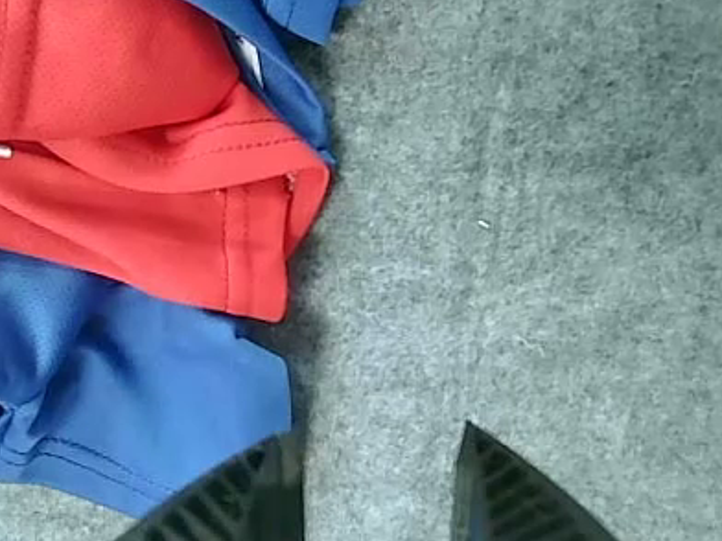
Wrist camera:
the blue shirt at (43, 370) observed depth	23.1cm.
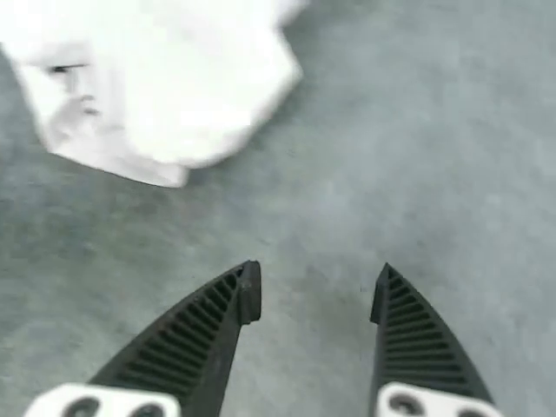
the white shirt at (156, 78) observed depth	15.5cm.
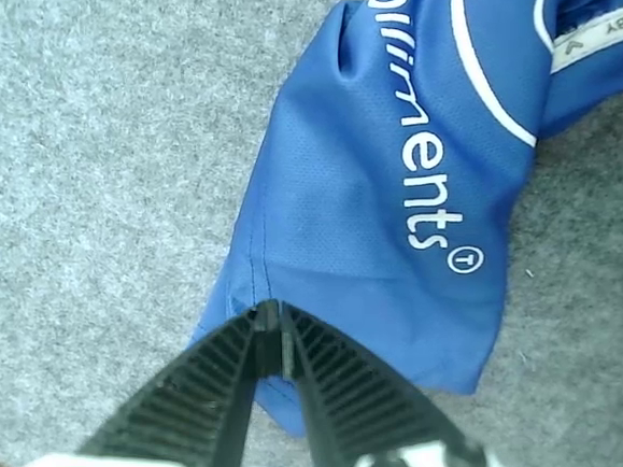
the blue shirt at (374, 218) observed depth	18.0cm.
